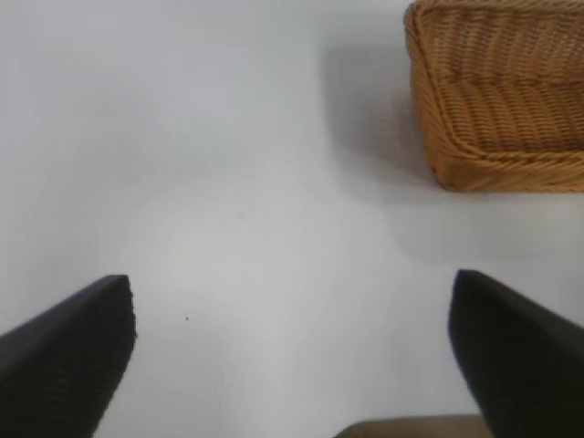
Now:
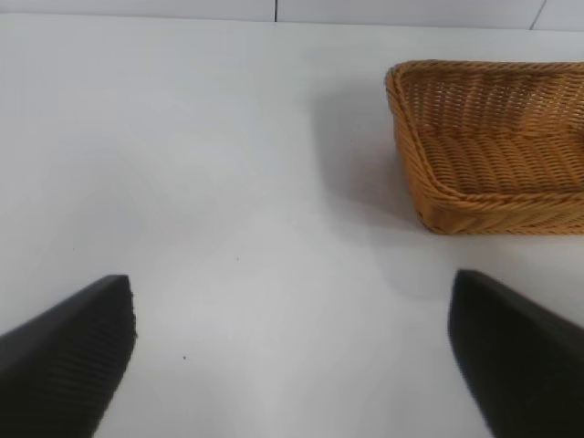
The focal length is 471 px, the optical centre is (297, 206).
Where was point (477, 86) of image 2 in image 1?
[504, 26]
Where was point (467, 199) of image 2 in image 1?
[488, 158]
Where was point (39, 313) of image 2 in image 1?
[34, 269]
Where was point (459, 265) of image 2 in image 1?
[472, 224]
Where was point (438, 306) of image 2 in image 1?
[448, 267]
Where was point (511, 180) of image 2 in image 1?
[532, 132]
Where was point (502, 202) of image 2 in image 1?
[525, 161]
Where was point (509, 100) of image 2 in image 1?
[538, 43]
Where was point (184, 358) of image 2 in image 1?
[187, 318]
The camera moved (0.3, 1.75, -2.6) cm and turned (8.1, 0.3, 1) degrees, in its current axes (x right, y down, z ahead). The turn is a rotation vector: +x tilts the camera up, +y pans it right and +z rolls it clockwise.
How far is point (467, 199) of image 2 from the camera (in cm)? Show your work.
Same point in image 1: (488, 158)
Lens distortion: small
Corrected for the turn = (488, 158) rotated by (-8.1, -0.3, -1) degrees = (484, 222)
Shift in y = 222 - 199 = 23 px
Pixels from centre = 222 - 206 = 16 px
Depth = (focal length * move down - pixels from centre * move ahead) / shift = (471 * 1.75 - 16 * (-2.6)) / 23 = (824.25 - (-41.6)) / 23 = 865.85 / 23 = 37.6 cm
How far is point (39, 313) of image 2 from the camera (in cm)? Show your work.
Same point in image 1: (34, 269)
Lens distortion: small
Corrected for the turn = (34, 269) rotated by (-8.1, -0.3, -1) degrees = (24, 344)
Shift in y = 344 - 313 = 31 px
Pixels from centre = 344 - 206 = 138 px
Depth = (focal length * move down - pixels from centre * move ahead) / shift = (471 * 1.75 - 138 * (-2.6)) / 31 = (824.25 - (-358.8)) / 31 = 1183.05 / 31 = 38.2 cm
